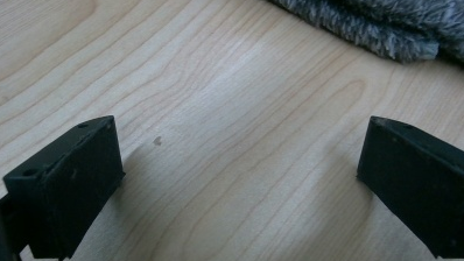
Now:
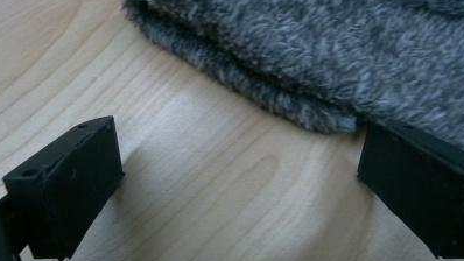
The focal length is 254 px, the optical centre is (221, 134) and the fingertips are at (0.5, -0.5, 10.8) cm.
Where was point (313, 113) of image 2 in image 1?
[399, 40]
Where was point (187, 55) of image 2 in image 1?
out of view
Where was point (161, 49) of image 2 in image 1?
out of view
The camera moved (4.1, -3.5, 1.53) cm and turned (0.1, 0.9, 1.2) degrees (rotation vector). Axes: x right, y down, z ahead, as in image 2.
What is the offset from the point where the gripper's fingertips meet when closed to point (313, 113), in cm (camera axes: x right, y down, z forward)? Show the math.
Match in image 1: (399, 40)
Lens distortion: small
Without the rotation = (399, 40) rotated by (-0.1, -0.9, -1.2) degrees = (391, 38)
Parallax in x = 391 − 313 = 78 px
Pixels from centre = 391 − 221 = 170 px
Depth = (focal length × move right − pixels from centre × move ahead) ÷ parallax = (254 × 4.1 − 170 × 1.53) ÷ 78 = (1041.4 − 260.1) ÷ 78 = 781.3 ÷ 78 = 10.0 cm
Right of the camera = (x − centre x) × depth ÷ focal length = (313 − 221) × 10.0 ÷ 254 = 3.6 cm
Down from the camera = (y − centre y) × depth ÷ focal length = (113 − 134) × 10.0 ÷ 254 = -0.8 cm
Offset = (right, down, depth) − fingertips = (3.6, -0.8, 10.0) − (0.5, -0.5, 10.8) = (3.1, -0.3, -0.8) cm
Is that point where the fingertips would close? maybe
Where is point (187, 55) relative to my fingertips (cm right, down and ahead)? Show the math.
Match in image 1: out of view, so can't triangulate
Depth ≈ 11.3 cm
Right of the camera = (x − centre x) × depth ÷ focal length = (187 − 221) × 11.3 ÷ 254 = -1.5 cm
Down from the camera = (y − centre y) × depth ÷ focal length = (55 − 134) × 11.3 ÷ 254 = -3.5 cm
Offset = (right, down, depth) − fingertips = (-1.5, -3.5, 11.3) − (0.5, -0.5, 10.8) = (-2.0, -3.0, 0.5) cm
Is that point where the fingertips would close? no
